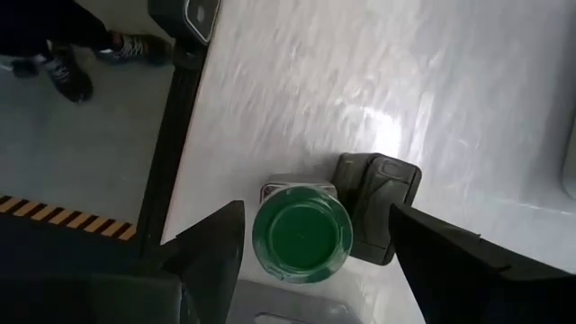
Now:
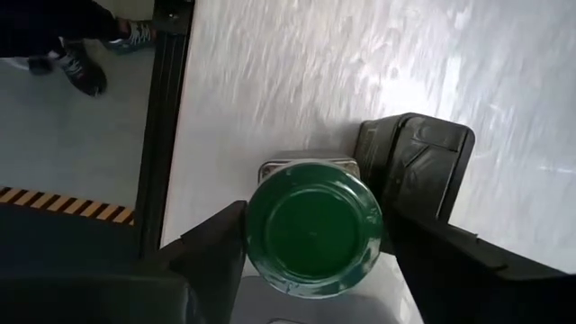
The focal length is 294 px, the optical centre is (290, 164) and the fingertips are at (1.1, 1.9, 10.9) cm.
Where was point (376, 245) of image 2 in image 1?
[346, 249]
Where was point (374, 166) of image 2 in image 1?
[349, 191]
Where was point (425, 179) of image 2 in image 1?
[385, 202]
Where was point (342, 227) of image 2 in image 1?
[324, 234]
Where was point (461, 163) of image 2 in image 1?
[411, 192]
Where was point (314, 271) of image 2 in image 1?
[302, 264]
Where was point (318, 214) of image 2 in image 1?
[308, 224]
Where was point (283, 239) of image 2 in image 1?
[281, 240]
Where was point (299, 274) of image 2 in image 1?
[290, 267]
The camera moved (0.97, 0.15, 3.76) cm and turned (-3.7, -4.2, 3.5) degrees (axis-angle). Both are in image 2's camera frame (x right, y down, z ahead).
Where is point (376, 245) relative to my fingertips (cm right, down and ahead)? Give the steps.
In image 1: (346, 249)
Lens distortion: small
Corrected for the turn = (346, 249) rotated by (3.7, 4.2, -3.5) degrees = (372, 226)
Disparity in y = 226 - 245 = -19 px
Pixels from centre = 226 - 164 = 62 px
Depth = (focal length · move down - pixels from centre · move ahead) / disparity = (294 · 0.15 - 62 · 3.76) / (-19) = (44.1 - 233.12) / (-19) = -189.02 / (-19) = 9.9 cm
Right of the camera = (x - centre x) · depth / focal length = (376 - 290) · 9.9 / 294 = 2.9 cm
Down from the camera = (y - centre y) · depth / focal length = (245 - 164) · 9.9 / 294 = 2.7 cm
Offset = (right, down, depth) - fingertips = (2.9, 2.7, 9.9) - (1.1, 1.9, 10.9) = (1.8, 0.8, -1.0) cm
If I closed now, would that point be between the fingertips? yes
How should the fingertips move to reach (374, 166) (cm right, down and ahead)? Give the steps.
In image 1: (349, 191)
Lens distortion: small
Corrected for the turn = (349, 191) rotated by (3.7, 4.2, -3.5) degrees = (373, 168)
Disparity in y = 168 - 166 = 2 px, too small to triangulate
Depth ≈ 13.8 cm
Right of the camera = (x - centre x) · depth / focal length = (374 - 290) · 13.8 / 294 = 3.9 cm
Down from the camera = (y - centre y) · depth / focal length = (166 - 164) · 13.8 / 294 = 0.1 cm
Offset = (right, down, depth) - fingertips = (3.9, 0.1, 13.8) - (1.1, 1.9, 10.9) = (2.8, -1.8, 2.9) cm
If I closed now, would that point be between the fingertips? no
